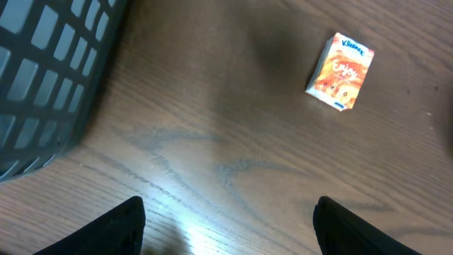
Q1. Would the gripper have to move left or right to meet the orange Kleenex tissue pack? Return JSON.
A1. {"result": "right"}

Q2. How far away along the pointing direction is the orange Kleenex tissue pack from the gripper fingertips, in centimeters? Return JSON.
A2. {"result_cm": 19}

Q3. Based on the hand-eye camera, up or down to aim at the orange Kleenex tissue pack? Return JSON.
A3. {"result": "up"}

